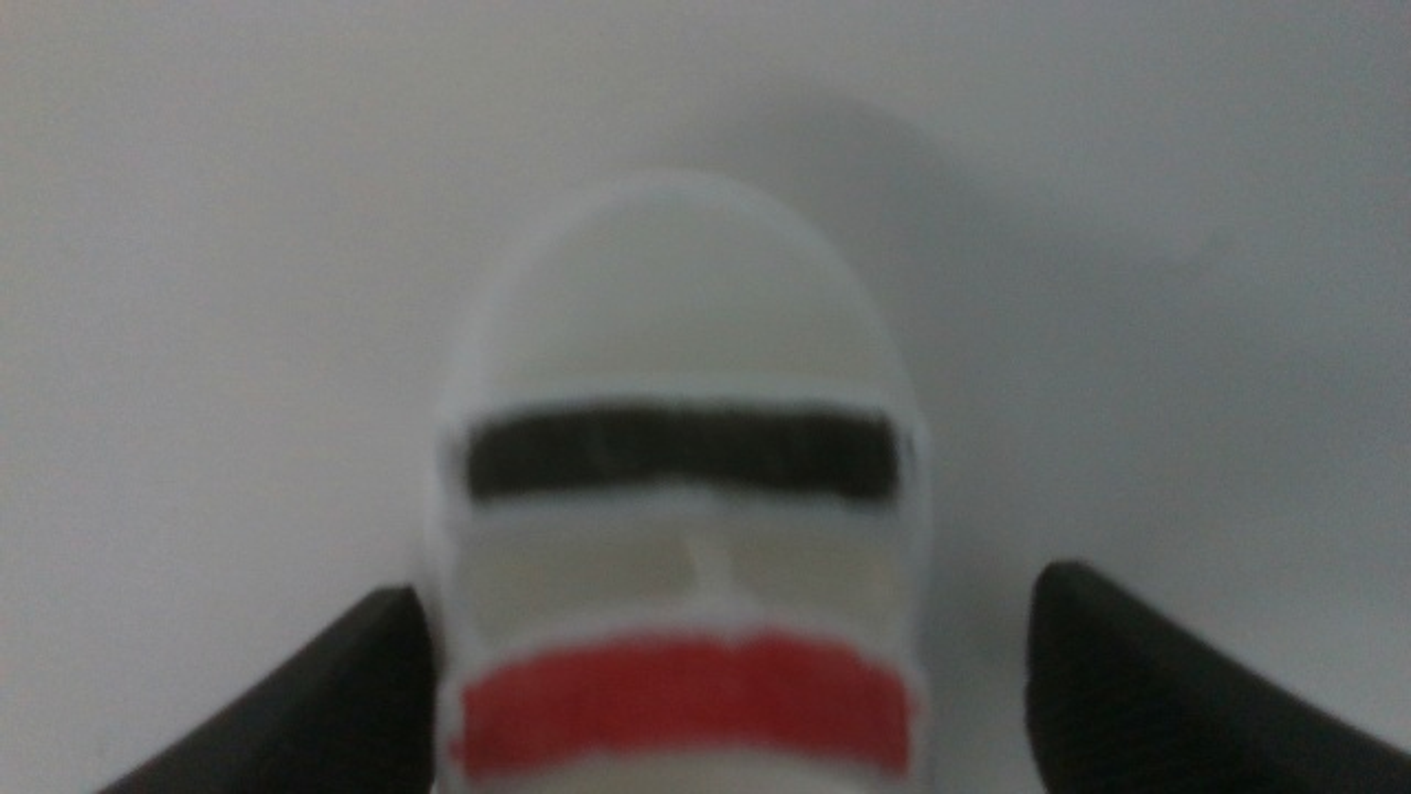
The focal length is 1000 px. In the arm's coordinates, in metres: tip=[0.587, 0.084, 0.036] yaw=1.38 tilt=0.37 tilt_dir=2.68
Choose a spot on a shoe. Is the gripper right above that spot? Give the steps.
Shoe: pixel (680, 561)
Spot straight below the gripper: (738, 657)
Error right in the picture ≈ -0.008 m
Error up in the picture ≈ 0.016 m
Picture right, in the arm's axes = (cos(yaw), sin(yaw)) = (cos(1.38), sin(1.38)) = (0.190, 0.982)
Picture up, in the arm's axes = (-sin(yaw), cos(yaw)) = (-0.982, 0.190)
Move = error right * picture right + error up * picture up = -0.008 * (0.190, 0.982) + 0.016 * (-0.982, 0.190) = (-0.017, -0.005) m
New position = tip + move = (0.587, 0.084) + (-0.017, -0.005) = (0.570, 0.079) m
Distance to move = sqrt((-0.017)^2 + (-0.005)^2) = 0.018 m
Lined up (within 0.02 m)? 0.018 < 0.02, so yes
